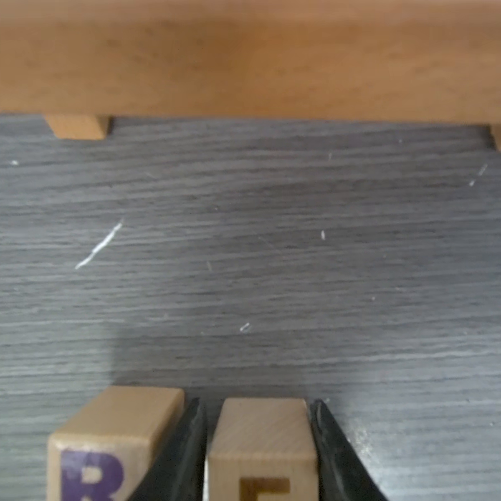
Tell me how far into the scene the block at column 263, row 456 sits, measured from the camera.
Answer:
About 0.074 meters
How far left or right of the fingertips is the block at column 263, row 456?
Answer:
Left by 0.002 meters
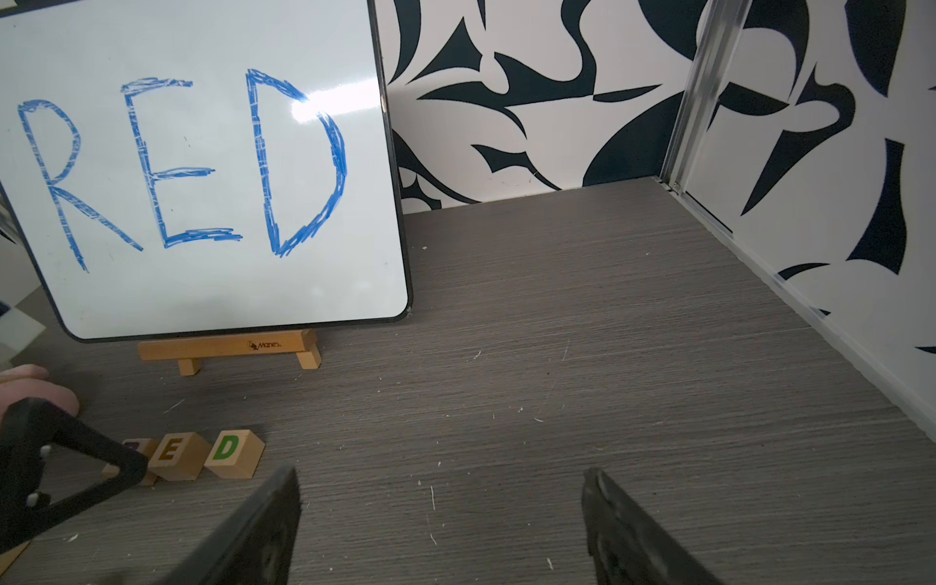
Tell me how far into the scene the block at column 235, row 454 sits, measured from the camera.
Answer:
About 0.293 meters
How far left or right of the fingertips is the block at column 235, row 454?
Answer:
Left by 0.197 meters
